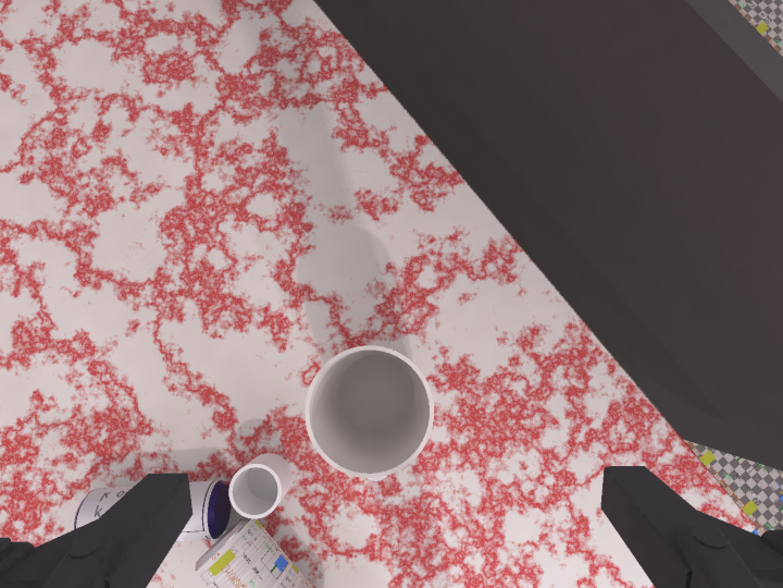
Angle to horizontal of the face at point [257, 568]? ~39 deg.
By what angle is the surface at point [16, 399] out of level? ~0 deg.
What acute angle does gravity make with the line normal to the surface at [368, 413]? ~0 deg.
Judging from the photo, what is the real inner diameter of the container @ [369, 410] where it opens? ~9 centimeters.
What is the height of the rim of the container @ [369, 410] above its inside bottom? ~14 centimeters.
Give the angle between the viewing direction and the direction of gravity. ~7 deg.
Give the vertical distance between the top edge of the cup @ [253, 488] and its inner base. ~4 centimeters.
